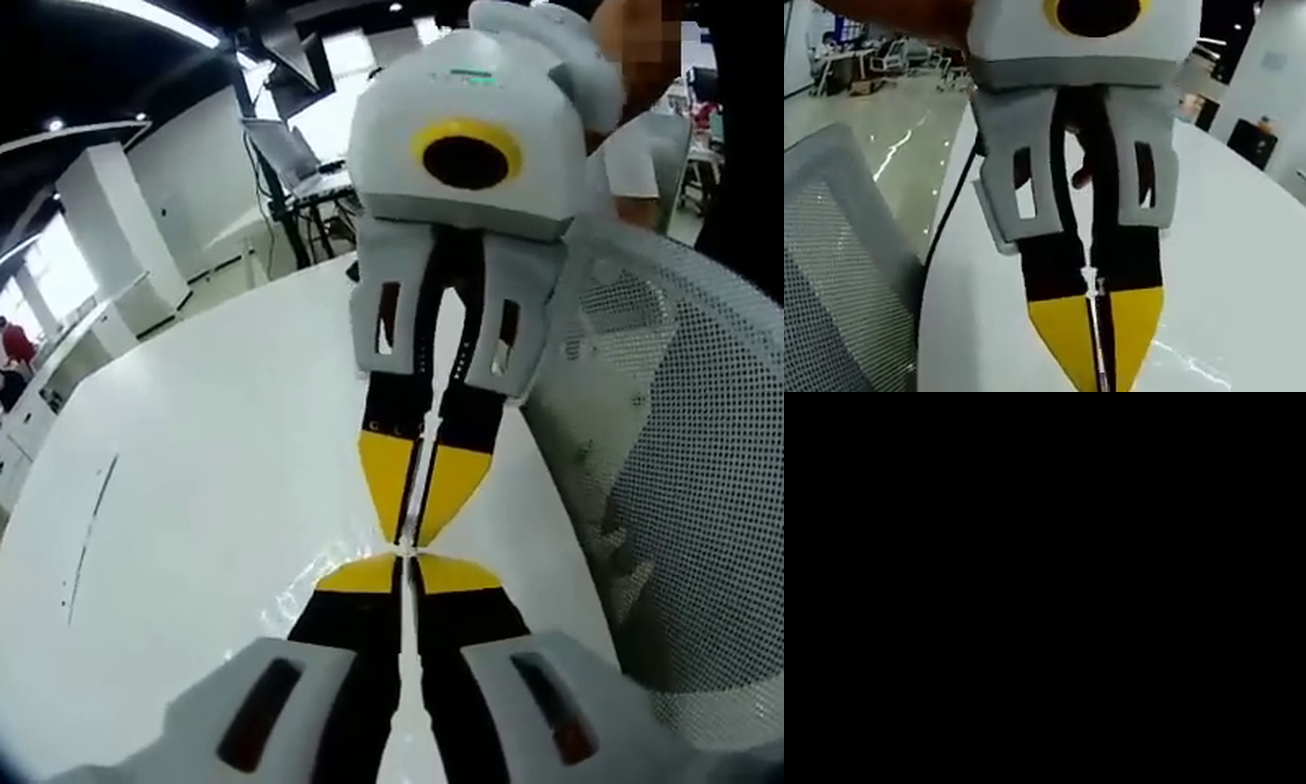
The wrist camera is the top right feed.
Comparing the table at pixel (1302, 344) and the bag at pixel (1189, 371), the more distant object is the table.
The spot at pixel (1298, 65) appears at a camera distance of 198.7 centimeters.
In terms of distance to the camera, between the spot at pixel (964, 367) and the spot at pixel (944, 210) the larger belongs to the spot at pixel (944, 210).
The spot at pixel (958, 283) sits 29.0 centimeters from the camera.
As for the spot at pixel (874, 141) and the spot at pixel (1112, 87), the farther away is the spot at pixel (874, 141).
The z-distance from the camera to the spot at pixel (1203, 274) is 38.1 centimeters.
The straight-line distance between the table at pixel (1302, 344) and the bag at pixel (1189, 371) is 21.6 centimeters.
